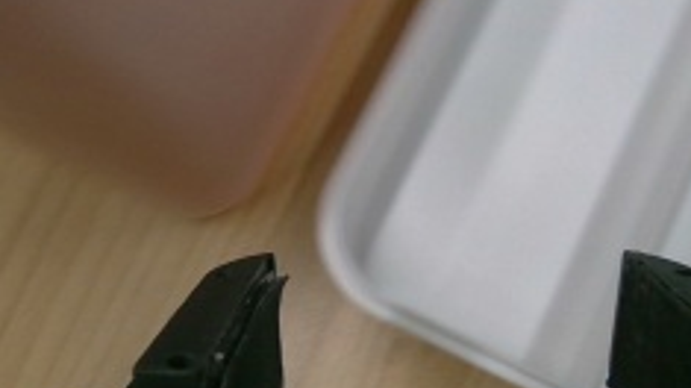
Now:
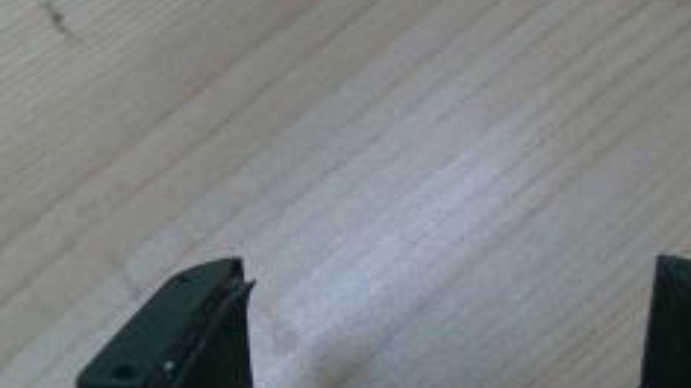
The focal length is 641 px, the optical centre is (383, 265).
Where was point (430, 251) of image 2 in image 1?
out of view
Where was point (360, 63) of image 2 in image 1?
[17, 367]
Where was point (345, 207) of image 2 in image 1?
out of view
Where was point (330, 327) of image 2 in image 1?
out of view
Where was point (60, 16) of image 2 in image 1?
out of view
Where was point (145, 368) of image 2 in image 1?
on the gripper
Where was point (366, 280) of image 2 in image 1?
out of view
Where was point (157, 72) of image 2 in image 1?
out of view
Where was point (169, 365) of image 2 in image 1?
on the gripper
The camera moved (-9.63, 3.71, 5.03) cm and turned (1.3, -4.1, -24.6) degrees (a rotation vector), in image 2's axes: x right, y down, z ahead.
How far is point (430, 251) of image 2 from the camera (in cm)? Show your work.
Same point in image 1: out of view, so can't triangulate
Estimated depth ≈ 14.0 cm
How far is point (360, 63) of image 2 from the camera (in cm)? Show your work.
Same point in image 1: (17, 367)
Lens distortion: small
With the camera's turn undone = (17, 367) rotated by (-1.3, 4.1, 24.6) degrees = (62, 231)
Parallax in x = 62 - 360 = -298 px
Pixels from centre = 62 - 383 = -321 px
Depth = (focal length × move right - pixels from centre × move ahead) / parallax = (641 × (-9.63) - (-321) × 5.03) / (-298) = (-6172.83 - (-1614.63)) / (-298) = -4558.2 / (-298) = 15.3 cm
